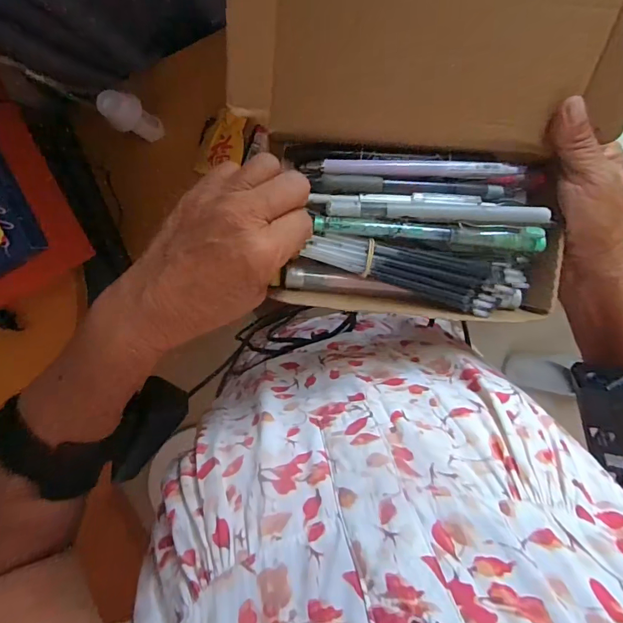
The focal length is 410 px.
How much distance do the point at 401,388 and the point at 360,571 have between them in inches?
4.48

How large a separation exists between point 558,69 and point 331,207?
0.16 m

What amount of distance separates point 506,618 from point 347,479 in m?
0.08

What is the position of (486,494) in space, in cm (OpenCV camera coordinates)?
(8.1, 8.3, 22.4)

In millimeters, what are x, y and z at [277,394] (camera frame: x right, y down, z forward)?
(-27, 56, 313)

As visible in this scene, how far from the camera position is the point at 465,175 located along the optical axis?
0.879 ft

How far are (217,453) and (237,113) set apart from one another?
0.20m

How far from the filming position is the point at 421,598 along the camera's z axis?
188mm

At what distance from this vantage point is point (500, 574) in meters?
0.20

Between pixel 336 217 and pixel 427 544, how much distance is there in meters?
0.17

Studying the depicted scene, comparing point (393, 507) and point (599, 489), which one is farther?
point (599, 489)

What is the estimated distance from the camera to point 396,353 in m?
0.34

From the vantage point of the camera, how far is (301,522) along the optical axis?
221mm

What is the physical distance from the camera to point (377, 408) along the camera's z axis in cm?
27.2

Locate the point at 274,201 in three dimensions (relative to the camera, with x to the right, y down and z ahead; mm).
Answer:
(-21, -61, 216)

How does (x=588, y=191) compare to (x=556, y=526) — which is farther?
(x=588, y=191)

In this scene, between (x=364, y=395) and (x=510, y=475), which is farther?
(x=364, y=395)

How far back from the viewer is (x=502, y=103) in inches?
10.13

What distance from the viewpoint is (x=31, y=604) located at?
229mm

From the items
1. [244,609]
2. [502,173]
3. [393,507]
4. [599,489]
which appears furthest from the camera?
[502,173]

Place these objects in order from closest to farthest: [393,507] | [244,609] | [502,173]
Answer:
[244,609] < [393,507] < [502,173]

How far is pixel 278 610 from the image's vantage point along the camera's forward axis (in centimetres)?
19.1

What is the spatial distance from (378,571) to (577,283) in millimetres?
224
